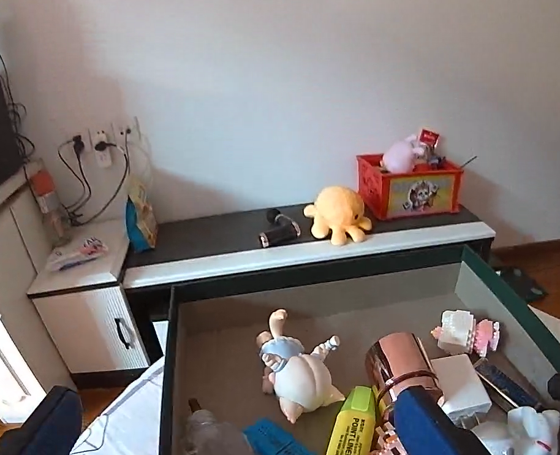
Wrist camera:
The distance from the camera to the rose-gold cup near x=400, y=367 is 0.22 metres.
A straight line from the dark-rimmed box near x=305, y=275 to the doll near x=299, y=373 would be 0.10 metres long.
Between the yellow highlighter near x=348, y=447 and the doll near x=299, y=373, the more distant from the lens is the doll.
